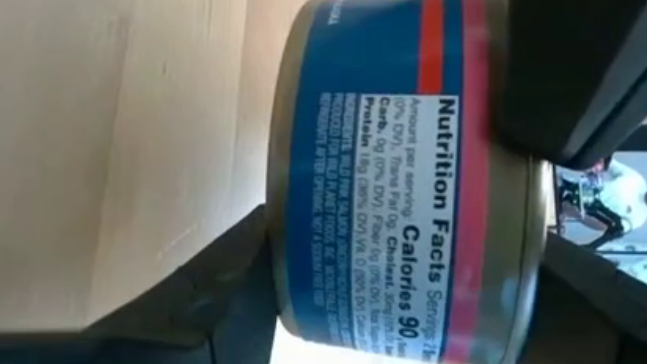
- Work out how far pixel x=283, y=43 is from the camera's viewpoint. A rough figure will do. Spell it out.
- One hundred ninety-four millimetres.
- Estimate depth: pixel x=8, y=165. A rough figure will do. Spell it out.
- One hundred millimetres.
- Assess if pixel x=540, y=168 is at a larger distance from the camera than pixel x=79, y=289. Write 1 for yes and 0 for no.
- 0
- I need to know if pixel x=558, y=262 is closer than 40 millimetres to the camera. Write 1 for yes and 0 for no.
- 0
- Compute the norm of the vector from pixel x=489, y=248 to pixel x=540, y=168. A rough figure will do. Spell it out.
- Fifteen millimetres.
